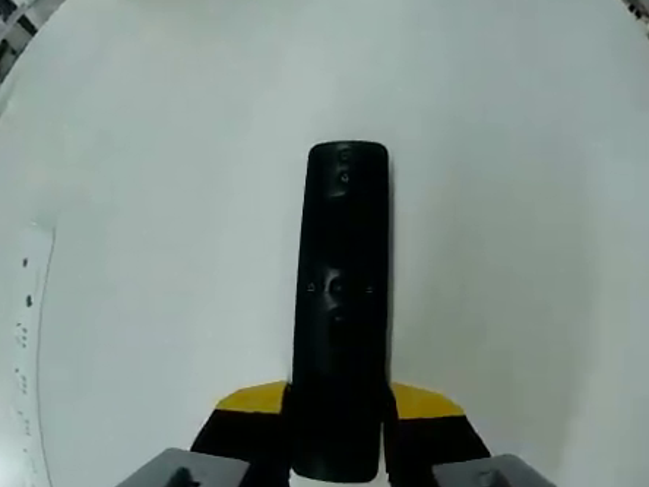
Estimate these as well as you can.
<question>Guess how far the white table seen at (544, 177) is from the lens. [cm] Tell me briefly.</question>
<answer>About 13.8 cm.</answer>
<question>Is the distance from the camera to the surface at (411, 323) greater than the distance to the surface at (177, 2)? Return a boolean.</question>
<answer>false</answer>
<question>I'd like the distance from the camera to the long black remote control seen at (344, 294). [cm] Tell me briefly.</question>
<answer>Somewhere near 11.3 cm.</answer>
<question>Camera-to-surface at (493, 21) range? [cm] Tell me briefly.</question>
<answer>Maybe 17.0 cm.</answer>
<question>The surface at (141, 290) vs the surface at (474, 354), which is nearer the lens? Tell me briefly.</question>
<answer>Should be the surface at (474, 354).</answer>
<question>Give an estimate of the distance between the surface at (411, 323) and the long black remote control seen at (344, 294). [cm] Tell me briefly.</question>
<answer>Around 4.1 cm.</answer>
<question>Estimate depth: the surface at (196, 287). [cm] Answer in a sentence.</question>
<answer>I'd estimate 14.8 cm.</answer>
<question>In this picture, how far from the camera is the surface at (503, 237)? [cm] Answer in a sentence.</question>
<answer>That's 13.5 cm.</answer>
